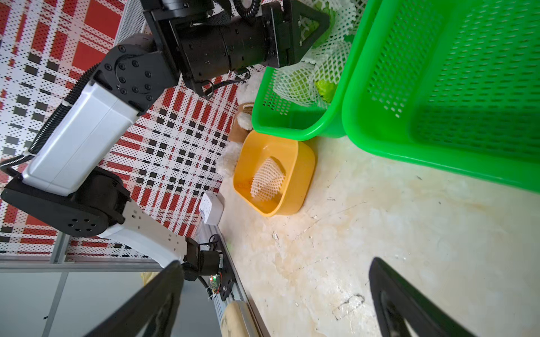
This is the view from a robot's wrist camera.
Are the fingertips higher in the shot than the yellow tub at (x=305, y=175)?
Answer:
no
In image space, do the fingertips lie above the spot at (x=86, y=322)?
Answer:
yes
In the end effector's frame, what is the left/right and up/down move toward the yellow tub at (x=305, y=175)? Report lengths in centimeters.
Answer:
6.1cm to the right and 8.7cm down
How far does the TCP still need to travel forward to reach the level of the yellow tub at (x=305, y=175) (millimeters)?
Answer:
251mm
